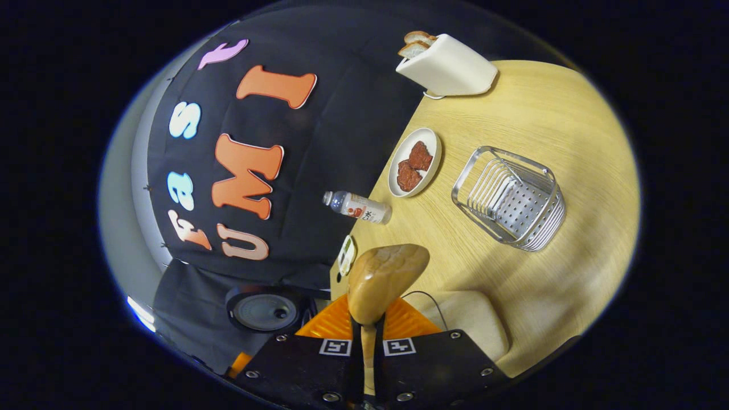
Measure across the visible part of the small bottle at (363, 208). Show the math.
Physical span ≈ 18.2 cm
Edge pixels: (323, 197), (390, 216)
Span in pixels = √((390 - 323)² + (216 - 197)²) = 70 px
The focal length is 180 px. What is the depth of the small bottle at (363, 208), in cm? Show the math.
Depth = focal length × physical span / span in pixels = 180 × 18.2 / 70 = 46.8 cm
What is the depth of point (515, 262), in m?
0.15
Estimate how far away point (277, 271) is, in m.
0.93
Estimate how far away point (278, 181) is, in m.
0.65
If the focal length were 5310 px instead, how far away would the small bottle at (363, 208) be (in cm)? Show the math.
Depth = focal length × physical span / span in pixels = 5310 × 18.2 / 70 = 1380.6 cm
